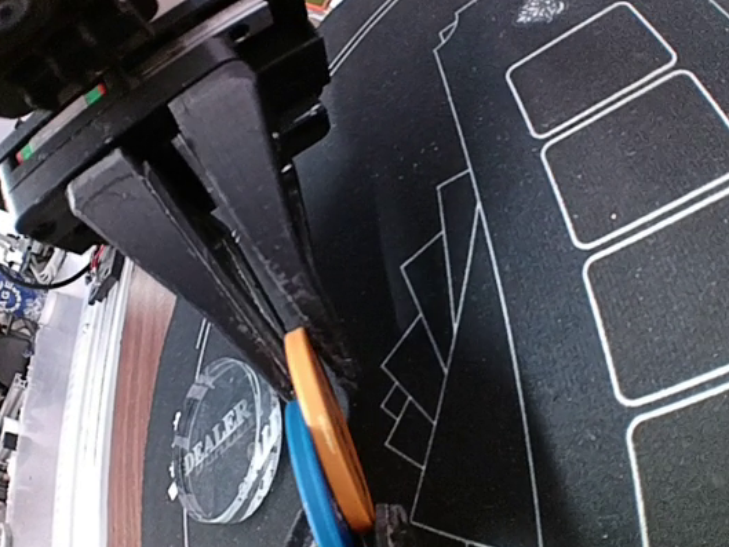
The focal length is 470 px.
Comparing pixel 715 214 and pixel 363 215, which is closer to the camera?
pixel 715 214

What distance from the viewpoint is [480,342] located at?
106mm

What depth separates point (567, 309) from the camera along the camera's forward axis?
3.68 inches

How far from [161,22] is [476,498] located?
0.444ft

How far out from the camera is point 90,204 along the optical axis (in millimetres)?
94

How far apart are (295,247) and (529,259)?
5.4cm

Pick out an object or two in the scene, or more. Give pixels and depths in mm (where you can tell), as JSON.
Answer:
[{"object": "orange disc", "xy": [330, 434], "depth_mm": 78}, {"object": "clear disc marked DEALER", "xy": [225, 441]}]

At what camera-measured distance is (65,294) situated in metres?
0.579

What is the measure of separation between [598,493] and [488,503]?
2.4 cm

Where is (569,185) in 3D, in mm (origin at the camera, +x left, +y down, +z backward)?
(-49, -21, -104)

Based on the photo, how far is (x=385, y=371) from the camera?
123mm

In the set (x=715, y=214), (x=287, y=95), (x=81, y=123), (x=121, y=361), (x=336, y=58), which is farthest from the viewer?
(x=121, y=361)

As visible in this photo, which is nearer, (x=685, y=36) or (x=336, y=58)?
(x=685, y=36)

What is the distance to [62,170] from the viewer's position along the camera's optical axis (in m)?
0.093

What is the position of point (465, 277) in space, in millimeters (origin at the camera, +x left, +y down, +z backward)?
(-25, 1, -116)

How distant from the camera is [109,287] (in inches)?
15.03

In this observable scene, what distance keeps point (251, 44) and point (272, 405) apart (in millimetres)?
111

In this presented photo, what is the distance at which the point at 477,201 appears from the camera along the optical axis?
12.3 centimetres
